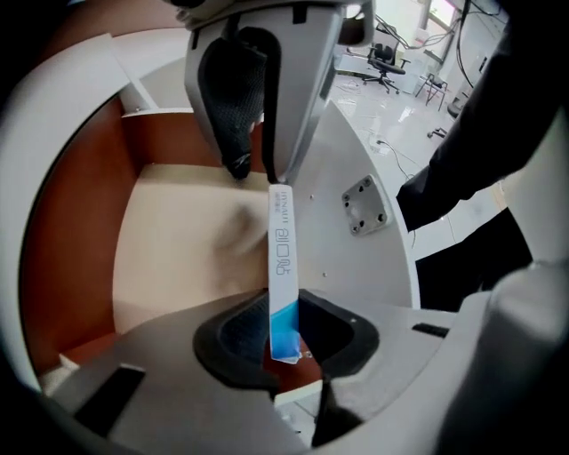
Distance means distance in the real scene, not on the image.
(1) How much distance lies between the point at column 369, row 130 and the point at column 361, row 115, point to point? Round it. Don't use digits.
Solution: Twenty-one centimetres
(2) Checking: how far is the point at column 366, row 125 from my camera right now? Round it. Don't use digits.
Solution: Eighty-one centimetres
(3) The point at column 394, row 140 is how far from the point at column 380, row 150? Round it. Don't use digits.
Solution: Twenty-six centimetres
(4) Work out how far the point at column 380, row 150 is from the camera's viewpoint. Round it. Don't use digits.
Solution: Seventy-three centimetres
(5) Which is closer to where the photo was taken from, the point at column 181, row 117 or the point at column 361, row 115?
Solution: The point at column 181, row 117
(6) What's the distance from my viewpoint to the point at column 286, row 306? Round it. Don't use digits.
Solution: Nine centimetres
